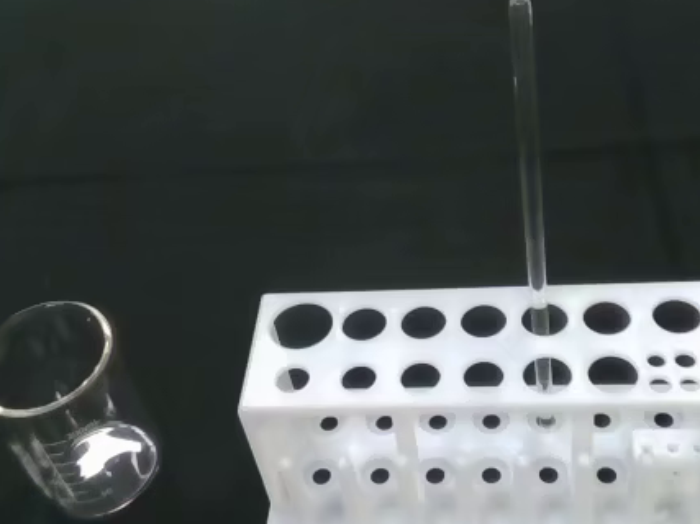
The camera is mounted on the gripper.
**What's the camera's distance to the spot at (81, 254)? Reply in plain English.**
Somewhere near 67.4cm.

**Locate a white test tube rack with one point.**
(499, 434)

